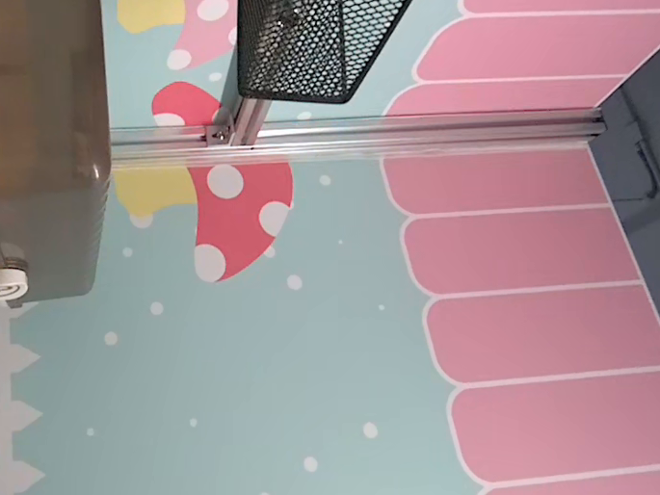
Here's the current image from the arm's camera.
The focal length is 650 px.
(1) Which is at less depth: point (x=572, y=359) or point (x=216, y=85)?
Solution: point (x=216, y=85)
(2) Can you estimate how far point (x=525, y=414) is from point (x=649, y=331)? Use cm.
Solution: around 20.6 cm
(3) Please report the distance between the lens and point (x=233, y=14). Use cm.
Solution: around 66.3 cm
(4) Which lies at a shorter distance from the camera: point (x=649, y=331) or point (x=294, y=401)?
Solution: point (x=294, y=401)
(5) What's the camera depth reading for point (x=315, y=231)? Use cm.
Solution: around 83.7 cm
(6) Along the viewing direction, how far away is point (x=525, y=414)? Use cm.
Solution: around 83.5 cm
